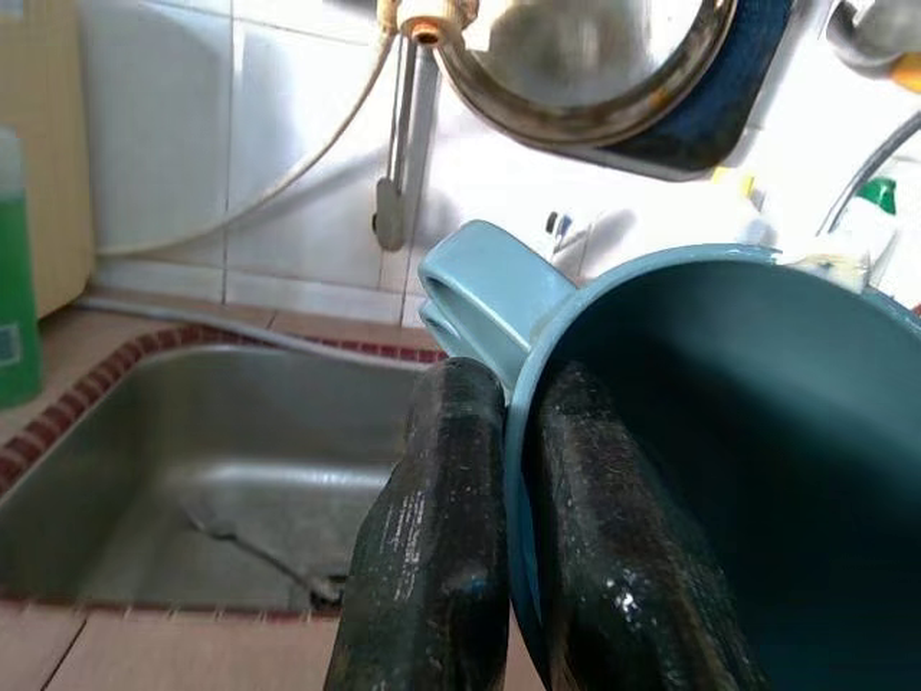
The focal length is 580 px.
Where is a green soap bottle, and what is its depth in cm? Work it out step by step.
Position in the image: (20, 346)
Opposite edges: (20, 151), (20, 402)
Span in the image = 402 − 151 = 251 px
True span ≈ 15.7 cm
Distance = focal length × true span / span in the image = 580 × 15.7 / 251 = 36.3 cm
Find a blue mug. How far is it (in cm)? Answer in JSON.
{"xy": [763, 380], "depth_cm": 10.0}
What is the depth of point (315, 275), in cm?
60.8
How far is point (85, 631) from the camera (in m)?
0.239
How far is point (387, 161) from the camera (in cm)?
57.1
